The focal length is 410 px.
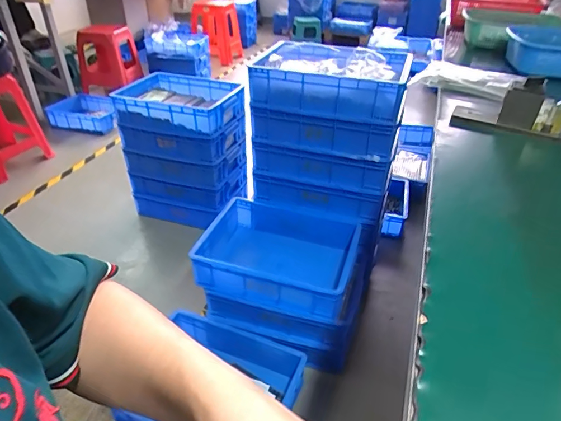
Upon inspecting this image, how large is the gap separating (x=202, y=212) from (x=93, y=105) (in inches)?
54.18

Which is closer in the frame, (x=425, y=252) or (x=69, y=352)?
(x=69, y=352)

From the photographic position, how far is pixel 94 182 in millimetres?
2250

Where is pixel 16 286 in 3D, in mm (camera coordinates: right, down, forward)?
(-134, 39, 212)

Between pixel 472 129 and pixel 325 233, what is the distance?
607 mm

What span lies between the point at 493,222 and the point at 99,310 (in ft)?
1.364

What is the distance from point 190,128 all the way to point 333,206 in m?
0.580

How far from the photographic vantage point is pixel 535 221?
18.49 inches

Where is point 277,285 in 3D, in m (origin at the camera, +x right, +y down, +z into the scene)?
(-0.007, 0.185, 1.009)

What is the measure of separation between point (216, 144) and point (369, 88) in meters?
0.633

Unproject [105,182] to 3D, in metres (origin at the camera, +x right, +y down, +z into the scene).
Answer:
(-0.946, -0.150, 2.241)

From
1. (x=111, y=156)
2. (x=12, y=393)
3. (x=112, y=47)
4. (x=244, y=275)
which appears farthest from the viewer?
(x=112, y=47)

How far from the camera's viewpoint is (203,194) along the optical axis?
1.566 metres

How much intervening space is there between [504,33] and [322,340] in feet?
2.846

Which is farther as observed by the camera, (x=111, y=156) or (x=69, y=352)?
(x=111, y=156)

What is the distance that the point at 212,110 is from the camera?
4.573ft

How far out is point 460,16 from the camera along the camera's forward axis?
116.0 cm

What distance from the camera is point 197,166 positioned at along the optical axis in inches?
58.95

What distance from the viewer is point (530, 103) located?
2.039ft

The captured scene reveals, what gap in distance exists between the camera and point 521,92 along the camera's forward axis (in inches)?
24.61

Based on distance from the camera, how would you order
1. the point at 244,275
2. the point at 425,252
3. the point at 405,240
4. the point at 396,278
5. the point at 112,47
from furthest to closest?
the point at 112,47 > the point at 405,240 > the point at 396,278 > the point at 244,275 > the point at 425,252

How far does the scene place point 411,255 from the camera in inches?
61.31

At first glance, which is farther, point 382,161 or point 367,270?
point 367,270
